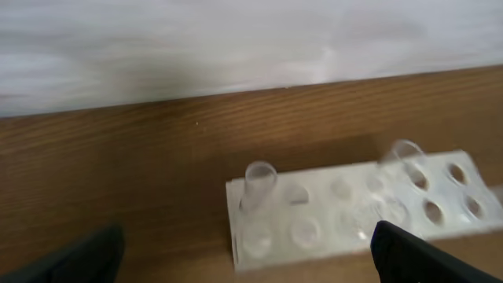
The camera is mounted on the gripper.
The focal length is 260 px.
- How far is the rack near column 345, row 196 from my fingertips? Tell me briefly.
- From the end effector fingertips to the rack near column 345, row 196 it is 0.096m.
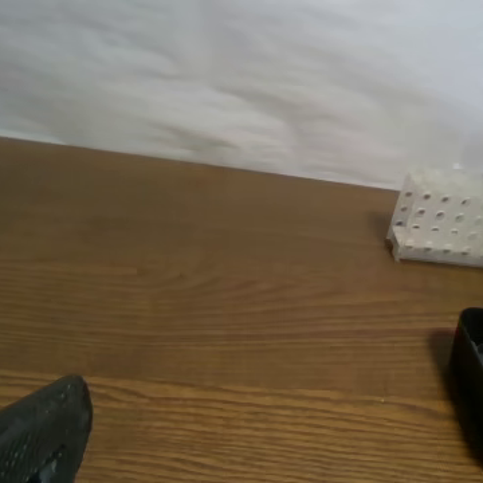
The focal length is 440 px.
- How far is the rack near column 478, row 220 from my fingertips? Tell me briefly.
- From the end effector fingertips to the rack near column 478, row 220 it is 0.417m.
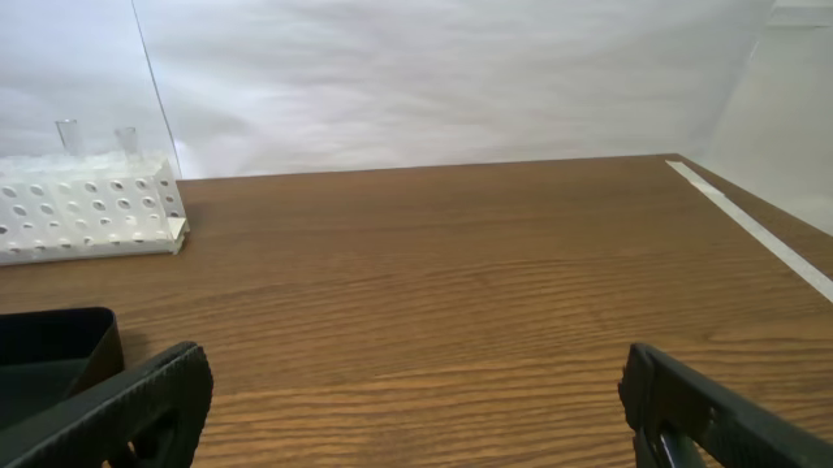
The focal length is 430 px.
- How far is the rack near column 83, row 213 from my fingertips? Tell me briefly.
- From the end effector fingertips to the rack near column 83, row 213 it is 0.442m.
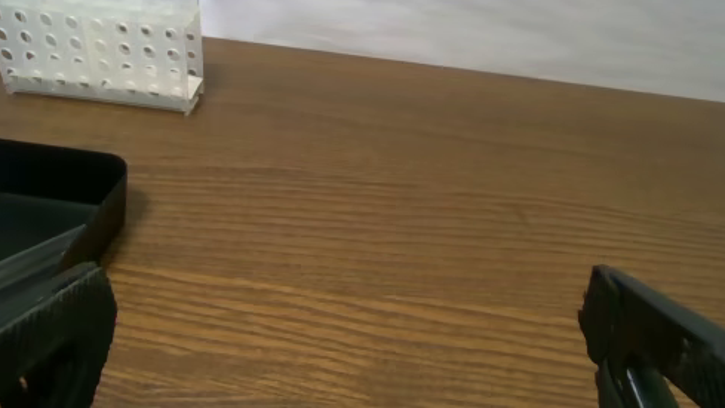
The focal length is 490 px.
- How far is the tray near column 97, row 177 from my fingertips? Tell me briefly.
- From the end effector fingertips to the tray near column 97, row 177 it is 0.291m.
